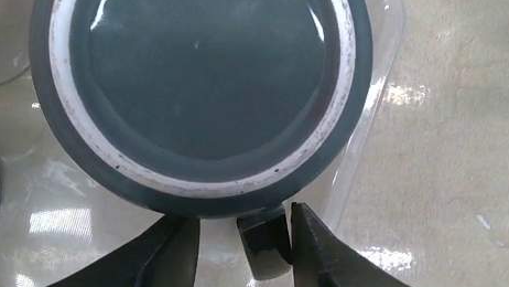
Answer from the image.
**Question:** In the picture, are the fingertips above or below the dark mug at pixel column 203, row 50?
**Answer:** below

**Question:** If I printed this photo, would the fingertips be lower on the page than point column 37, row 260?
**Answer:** no

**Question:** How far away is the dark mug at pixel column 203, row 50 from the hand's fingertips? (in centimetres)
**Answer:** ~6.7 cm

